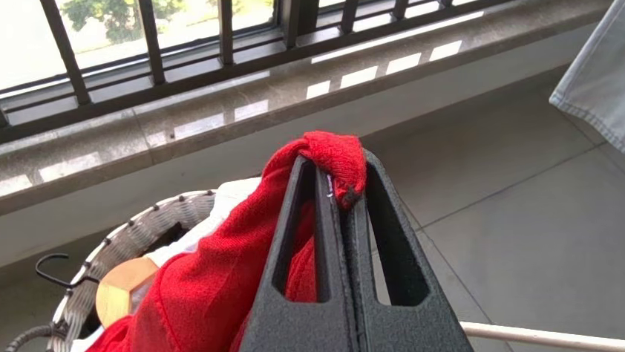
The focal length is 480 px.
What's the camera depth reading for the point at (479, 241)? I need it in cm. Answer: About 112.5 centimeters
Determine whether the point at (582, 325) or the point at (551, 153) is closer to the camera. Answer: The point at (582, 325)
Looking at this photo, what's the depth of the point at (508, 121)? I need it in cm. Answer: About 136.1 centimeters
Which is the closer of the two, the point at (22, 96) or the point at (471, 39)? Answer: The point at (22, 96)
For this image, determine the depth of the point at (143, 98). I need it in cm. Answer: About 84.6 centimeters
